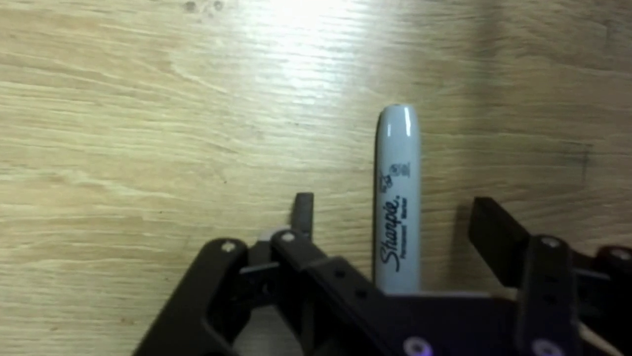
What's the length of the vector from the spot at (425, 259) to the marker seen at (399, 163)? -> The distance from the spot at (425, 259) to the marker seen at (399, 163) is 5.5 cm.
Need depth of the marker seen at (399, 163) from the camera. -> The marker seen at (399, 163) sits 15.6 cm from the camera.
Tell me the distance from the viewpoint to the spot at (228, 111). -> The photo places the spot at (228, 111) at a depth of 16.3 cm.
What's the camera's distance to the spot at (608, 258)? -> The distance between the camera and the spot at (608, 258) comes out to 11.0 cm.
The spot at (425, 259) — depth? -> The spot at (425, 259) has a depth from the camera of 17.8 cm.
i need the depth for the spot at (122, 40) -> The estimated depth of the spot at (122, 40) from the camera is 15.6 cm.
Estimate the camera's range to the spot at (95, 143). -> The spot at (95, 143) appears at a camera distance of 15.8 cm.
